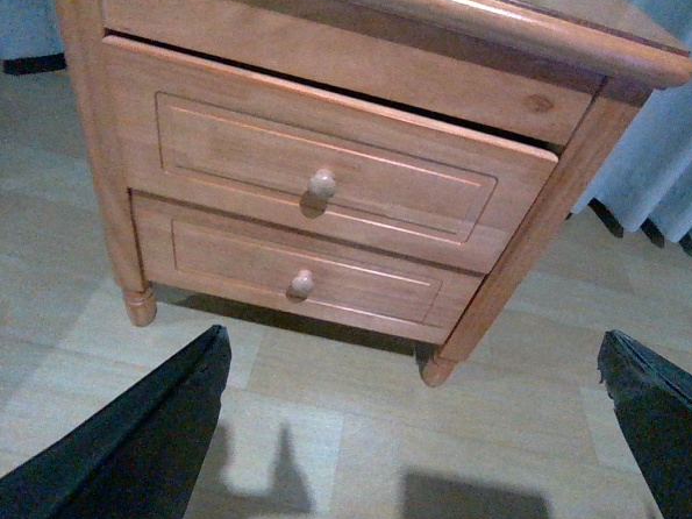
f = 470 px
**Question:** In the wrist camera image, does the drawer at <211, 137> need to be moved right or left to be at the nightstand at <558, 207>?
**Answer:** Right

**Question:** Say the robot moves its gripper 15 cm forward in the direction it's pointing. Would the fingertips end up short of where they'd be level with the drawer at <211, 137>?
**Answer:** Yes

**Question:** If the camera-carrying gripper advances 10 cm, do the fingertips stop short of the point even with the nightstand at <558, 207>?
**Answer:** Yes

